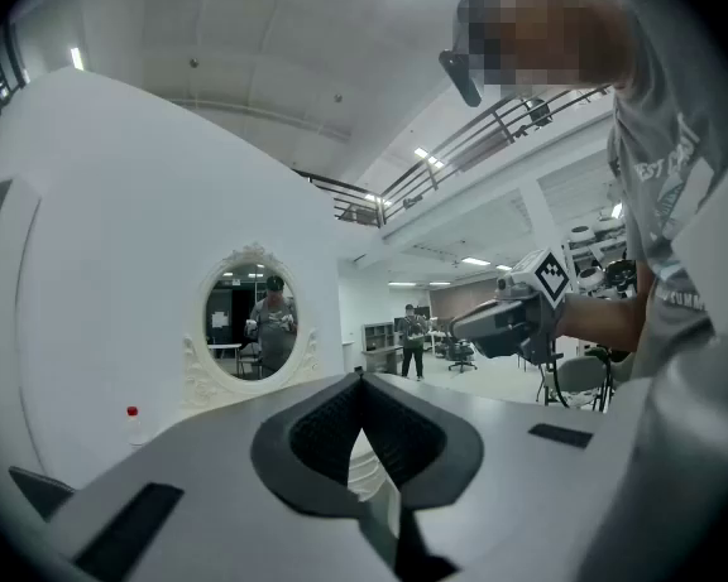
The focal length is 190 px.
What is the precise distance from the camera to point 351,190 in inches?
127.35

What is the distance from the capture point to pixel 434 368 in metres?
4.431

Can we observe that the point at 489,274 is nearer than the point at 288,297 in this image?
No

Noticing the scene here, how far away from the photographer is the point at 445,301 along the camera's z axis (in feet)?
16.971

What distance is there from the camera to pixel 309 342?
0.921m

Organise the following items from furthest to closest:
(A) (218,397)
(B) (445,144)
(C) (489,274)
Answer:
(C) (489,274) > (B) (445,144) > (A) (218,397)

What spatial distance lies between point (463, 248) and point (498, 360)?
9.482 feet

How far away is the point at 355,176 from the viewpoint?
14.970 feet

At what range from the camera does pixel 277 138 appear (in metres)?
3.627

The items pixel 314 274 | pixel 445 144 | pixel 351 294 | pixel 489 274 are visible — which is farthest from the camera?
pixel 489 274

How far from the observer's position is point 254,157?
35.26 inches

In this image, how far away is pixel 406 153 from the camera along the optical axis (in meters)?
4.214

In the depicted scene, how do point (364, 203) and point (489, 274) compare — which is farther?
point (489, 274)

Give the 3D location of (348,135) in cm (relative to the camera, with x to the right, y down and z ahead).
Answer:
(-38.7, -384.8, 387.9)

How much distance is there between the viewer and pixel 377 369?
4.038 m

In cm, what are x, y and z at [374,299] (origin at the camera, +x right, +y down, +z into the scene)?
(24.6, 20.5, 435.0)

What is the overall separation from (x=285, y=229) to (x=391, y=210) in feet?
10.574

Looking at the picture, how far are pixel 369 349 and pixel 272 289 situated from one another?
3.447 metres

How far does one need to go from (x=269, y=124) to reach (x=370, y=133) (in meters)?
2.395

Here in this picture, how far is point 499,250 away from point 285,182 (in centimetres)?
489.8

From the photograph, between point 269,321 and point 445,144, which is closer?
point 269,321

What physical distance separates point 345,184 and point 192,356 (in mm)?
3257

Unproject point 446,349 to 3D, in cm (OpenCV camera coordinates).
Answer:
(223.7, 159.4, 485.6)
